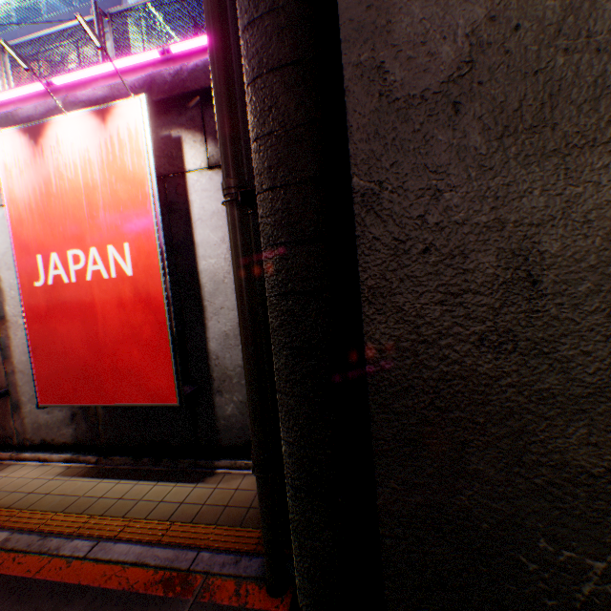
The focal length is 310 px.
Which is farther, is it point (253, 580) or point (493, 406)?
point (253, 580)

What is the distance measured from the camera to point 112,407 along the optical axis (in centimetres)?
558

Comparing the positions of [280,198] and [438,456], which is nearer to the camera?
[438,456]

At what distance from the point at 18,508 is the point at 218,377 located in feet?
11.2

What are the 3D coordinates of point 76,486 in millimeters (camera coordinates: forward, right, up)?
(4980, -3728, -2949)

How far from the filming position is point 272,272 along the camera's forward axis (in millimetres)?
2385

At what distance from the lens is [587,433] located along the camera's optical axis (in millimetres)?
1649

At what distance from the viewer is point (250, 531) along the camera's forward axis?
3.73 metres

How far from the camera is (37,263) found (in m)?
4.78

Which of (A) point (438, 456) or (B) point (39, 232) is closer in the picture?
(A) point (438, 456)

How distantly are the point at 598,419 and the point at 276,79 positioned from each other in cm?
289

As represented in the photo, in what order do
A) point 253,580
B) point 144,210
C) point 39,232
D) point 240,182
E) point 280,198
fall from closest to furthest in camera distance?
point 280,198, point 240,182, point 253,580, point 144,210, point 39,232

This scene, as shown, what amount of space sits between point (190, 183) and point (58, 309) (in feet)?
9.38

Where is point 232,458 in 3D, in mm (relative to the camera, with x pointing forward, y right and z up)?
(5090, -1217, -2553)

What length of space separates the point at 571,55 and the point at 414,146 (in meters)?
0.81

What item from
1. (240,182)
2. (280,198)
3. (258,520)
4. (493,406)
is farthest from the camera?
(258,520)

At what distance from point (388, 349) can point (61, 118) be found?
5.66 m

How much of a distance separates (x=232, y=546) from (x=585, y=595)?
3231 mm

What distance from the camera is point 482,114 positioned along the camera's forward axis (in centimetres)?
160

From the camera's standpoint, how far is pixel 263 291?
325 centimetres

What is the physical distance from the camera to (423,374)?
1790 mm

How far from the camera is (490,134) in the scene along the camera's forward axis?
1603mm

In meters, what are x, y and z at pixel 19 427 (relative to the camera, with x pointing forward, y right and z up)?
(6.09, -5.70, -2.43)
